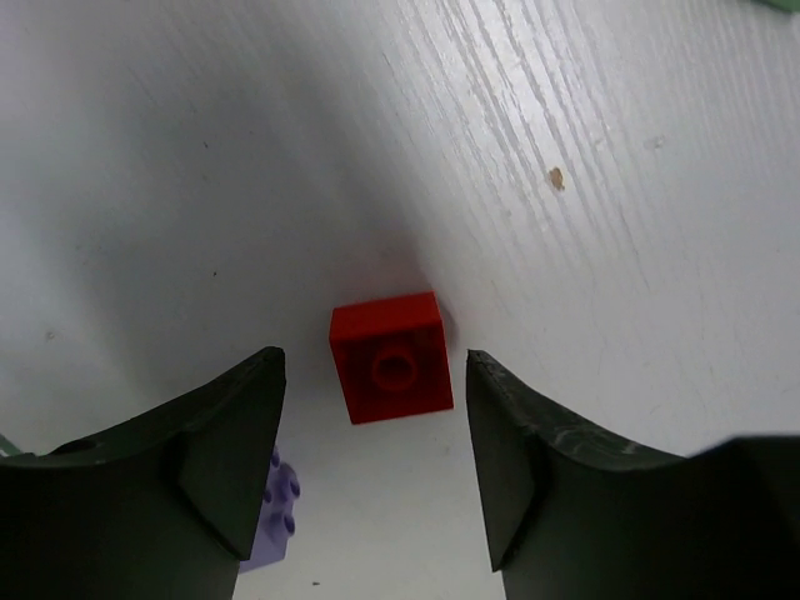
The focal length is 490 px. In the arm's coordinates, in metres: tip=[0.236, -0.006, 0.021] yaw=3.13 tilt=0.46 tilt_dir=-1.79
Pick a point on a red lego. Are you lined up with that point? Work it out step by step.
Red lego: pixel (391, 358)
Going straight down, the gripper lands at: (372, 359)
Offset right in the picture ≈ 0.006 m
Offset up in the picture ≈ 0.004 m
Picture right, in the arm's axes = (cos(yaw), sin(yaw)) = (cos(3.13), sin(3.13)) = (-1.000, 0.012)
Picture up, in the arm's axes = (-sin(yaw), cos(yaw)) = (-0.012, -1.000)
Move = offset right · picture right + offset up · picture up = 0.006 · (-1.000, 0.012) + 0.004 · (-0.012, -1.000) = (-0.006, -0.004) m
Target = tip + move = (0.236, -0.006) + (-0.006, -0.004) = (0.230, -0.010) m
Distance to move = √((-0.006)² + (-0.004)²) = 0.007 m
Lined up (within 0.02 m)? 0.007 < 0.02, so yes
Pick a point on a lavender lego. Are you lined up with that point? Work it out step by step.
Lavender lego: pixel (280, 515)
Going straight down, the gripper lands at: (372, 359)
Offset right in the picture ≈ -0.032 m
Offset up in the picture ≈ -0.056 m
Picture right, in the arm's axes = (cos(yaw), sin(yaw)) = (cos(3.13), sin(3.13)) = (-1.000, 0.012)
Picture up, in the arm's axes = (-sin(yaw), cos(yaw)) = (-0.012, -1.000)
Move = offset right · picture right + offset up · picture up = -0.032 · (-1.000, 0.012) + (-0.056) · (-0.012, -1.000) = (0.033, 0.056) m
Target = tip + move = (0.236, -0.006) + (0.033, 0.056) = (0.269, 0.050) m
Distance to move = √(0.033² + 0.056²) = 0.065 m
Lined up (within 0.02 m)? 0.065 ≥ 0.02, so no
